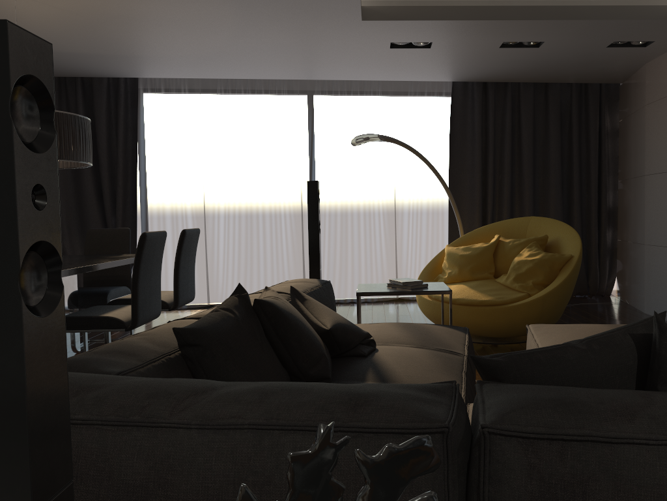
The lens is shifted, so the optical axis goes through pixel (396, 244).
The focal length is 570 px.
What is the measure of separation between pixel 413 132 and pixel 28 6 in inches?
155

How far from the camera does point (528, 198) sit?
21.8 feet

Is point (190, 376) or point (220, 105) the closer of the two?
point (190, 376)

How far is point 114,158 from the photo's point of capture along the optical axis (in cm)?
627

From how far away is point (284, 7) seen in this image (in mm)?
4010

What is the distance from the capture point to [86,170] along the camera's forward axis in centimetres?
615

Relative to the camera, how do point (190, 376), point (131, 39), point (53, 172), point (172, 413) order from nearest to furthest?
1. point (53, 172)
2. point (172, 413)
3. point (190, 376)
4. point (131, 39)

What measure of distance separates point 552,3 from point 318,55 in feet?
6.80

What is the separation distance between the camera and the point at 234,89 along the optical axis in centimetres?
654

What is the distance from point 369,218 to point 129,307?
11.6ft

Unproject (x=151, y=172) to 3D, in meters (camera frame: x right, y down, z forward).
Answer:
(-2.75, -0.81, 6.42)

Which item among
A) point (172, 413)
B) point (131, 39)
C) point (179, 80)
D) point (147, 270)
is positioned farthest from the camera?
point (179, 80)

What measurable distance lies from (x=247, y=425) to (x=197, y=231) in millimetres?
3458

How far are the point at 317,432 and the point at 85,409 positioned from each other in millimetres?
796

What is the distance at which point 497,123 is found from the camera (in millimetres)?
6648

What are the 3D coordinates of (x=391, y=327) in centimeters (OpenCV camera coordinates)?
(-3, 44, 304)

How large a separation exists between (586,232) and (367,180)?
2693mm

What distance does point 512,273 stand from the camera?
182 inches

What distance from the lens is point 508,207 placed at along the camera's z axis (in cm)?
663

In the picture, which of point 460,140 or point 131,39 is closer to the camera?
point 131,39

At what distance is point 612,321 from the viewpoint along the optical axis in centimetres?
540

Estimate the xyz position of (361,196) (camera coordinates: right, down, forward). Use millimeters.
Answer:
(-416, -574, 6756)

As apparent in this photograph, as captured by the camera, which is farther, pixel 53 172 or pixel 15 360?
pixel 53 172
